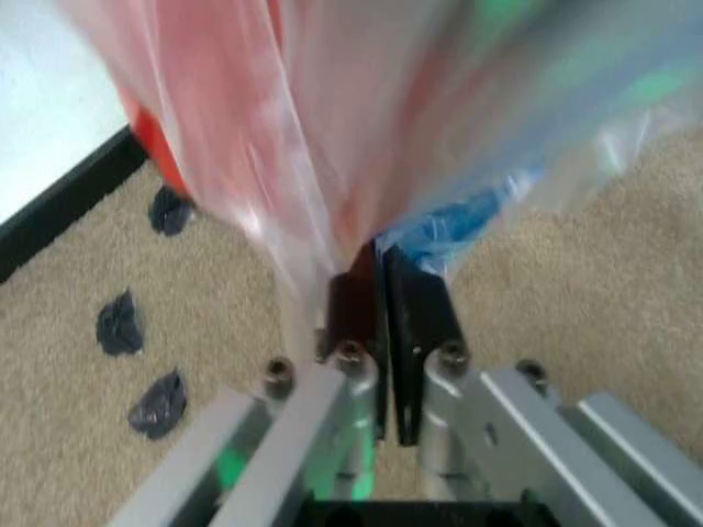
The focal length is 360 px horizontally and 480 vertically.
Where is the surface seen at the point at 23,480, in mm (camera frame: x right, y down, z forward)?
(-347, 172, 378)

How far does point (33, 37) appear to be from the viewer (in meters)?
0.333

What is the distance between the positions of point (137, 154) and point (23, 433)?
274 mm

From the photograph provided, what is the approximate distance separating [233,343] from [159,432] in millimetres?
106

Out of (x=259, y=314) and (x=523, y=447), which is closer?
(x=523, y=447)

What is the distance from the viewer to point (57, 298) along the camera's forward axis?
1.410 feet

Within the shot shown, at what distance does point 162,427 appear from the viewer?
0.398 metres

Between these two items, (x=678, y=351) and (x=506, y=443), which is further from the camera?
(x=678, y=351)

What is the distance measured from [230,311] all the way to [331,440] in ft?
1.283

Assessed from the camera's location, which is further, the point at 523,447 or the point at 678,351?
the point at 678,351

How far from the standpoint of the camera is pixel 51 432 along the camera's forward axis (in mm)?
392

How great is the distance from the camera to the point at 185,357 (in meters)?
0.422

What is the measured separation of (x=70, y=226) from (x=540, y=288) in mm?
600

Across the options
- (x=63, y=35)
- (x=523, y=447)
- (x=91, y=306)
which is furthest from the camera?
(x=91, y=306)

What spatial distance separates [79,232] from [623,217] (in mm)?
713

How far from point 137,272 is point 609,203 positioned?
0.622m

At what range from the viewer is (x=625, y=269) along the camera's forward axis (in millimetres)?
450

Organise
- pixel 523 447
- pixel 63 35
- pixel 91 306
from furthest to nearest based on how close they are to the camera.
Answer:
pixel 91 306 > pixel 63 35 > pixel 523 447

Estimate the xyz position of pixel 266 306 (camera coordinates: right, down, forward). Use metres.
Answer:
(-0.103, 0.039, 0.442)

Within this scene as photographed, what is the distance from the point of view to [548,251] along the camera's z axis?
459mm

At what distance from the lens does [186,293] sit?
1.451 feet

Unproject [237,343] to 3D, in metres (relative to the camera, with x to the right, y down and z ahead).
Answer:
(-0.134, 0.070, 0.429)

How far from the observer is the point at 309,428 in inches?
2.69
